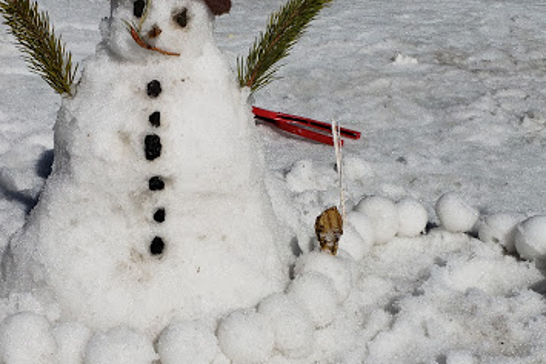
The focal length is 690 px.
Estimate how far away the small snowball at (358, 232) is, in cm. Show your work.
Edge pixels: (356, 212), (356, 260)
Physical size ≈ 17.5 cm
Size in pixels = 260 − 212 = 48 px
Distance from the camera = focal length × physical size ÷ size in pixels = 690 × 17.5 ÷ 48 = 251.6 cm
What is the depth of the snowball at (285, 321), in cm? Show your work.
Edge pixels: (274, 294), (304, 356)
Physical size ≈ 19.1 cm
Size in pixels = √((304 − 274)² + (356 − 294)²) = 69 px
Distance from the camera = focal length × physical size ÷ size in pixels = 690 × 19.1 ÷ 69 = 191.0 cm
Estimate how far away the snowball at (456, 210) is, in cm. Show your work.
Edge pixels: (435, 212), (478, 212)
Physical size ≈ 16.4 cm
Size in pixels = 478 − 435 = 43 px
Distance from the camera = focal length × physical size ÷ size in pixels = 690 × 16.4 ÷ 43 = 263.2 cm
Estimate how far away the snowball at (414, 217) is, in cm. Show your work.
Edge pixels: (409, 198), (409, 237)
Physical size ≈ 14.8 cm
Size in pixels = 237 − 198 = 39 px
Distance from the camera = focal length × physical size ÷ size in pixels = 690 × 14.8 ÷ 39 = 261.8 cm
